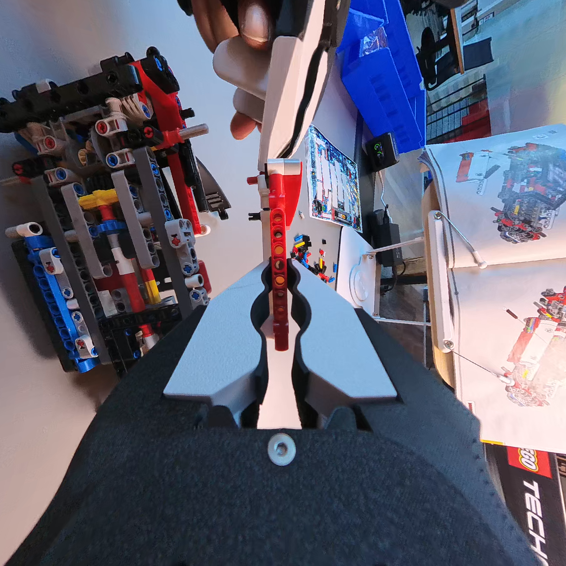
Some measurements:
Input: How far is the surface at (x=493, y=441) from where the picture was taken?
Output: 33.3 centimeters
Input: How far is the surface at (x=29, y=203) from where the picture was taken?
Output: 16.0 centimeters
Input: How far is the surface at (x=312, y=146) from where the picture was taken?
Output: 41.0 centimeters
Input: How far is the surface at (x=98, y=301) from where the picture was taken?
Output: 15.3 centimeters
Input: How far is the surface at (x=117, y=331) from where the picture was taken?
Output: 15.1 centimeters
